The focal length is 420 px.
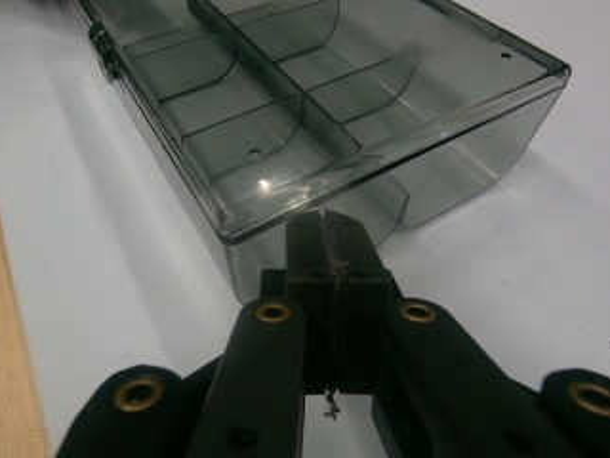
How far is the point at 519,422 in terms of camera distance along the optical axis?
52 mm

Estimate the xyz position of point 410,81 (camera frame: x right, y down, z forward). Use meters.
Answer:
(0.048, -0.067, 0.191)

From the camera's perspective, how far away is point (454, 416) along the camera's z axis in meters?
0.05

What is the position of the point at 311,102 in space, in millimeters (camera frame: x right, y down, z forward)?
(3, -53, 174)

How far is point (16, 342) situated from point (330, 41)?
200mm

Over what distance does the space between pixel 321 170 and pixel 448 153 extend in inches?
1.69

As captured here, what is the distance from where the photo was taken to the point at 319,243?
0.09 m

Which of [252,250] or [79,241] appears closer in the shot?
[252,250]

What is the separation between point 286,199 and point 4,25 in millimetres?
252

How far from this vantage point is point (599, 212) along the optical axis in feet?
0.53

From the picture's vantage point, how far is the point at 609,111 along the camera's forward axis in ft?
0.66

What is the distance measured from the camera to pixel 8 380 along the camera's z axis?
0.12 metres

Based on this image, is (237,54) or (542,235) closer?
(542,235)

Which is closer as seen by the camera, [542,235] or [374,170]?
[374,170]

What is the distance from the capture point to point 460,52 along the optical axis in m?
0.16

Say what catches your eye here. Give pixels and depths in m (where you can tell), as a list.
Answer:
- thin wire hook (332, 407)
- box (325, 86): 0.203 m

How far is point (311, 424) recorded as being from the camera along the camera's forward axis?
10.6 centimetres

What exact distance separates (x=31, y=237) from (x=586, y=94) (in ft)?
0.83
